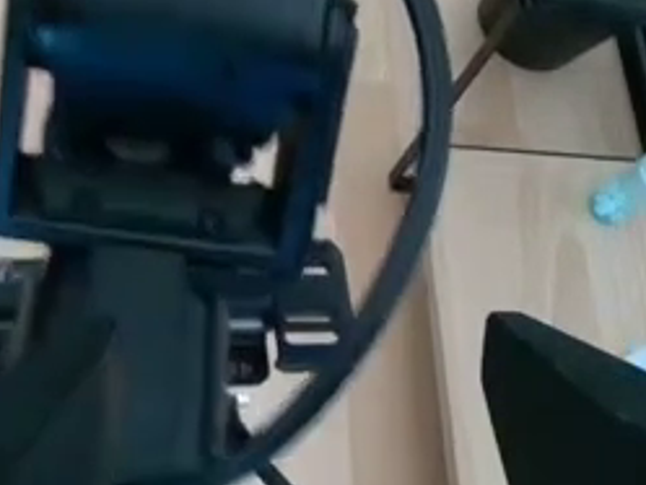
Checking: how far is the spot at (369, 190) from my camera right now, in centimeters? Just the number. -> 56.6
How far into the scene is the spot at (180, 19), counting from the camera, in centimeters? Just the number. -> 17.5
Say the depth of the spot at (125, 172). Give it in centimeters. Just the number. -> 20.2
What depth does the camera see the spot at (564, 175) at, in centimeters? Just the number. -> 56.0
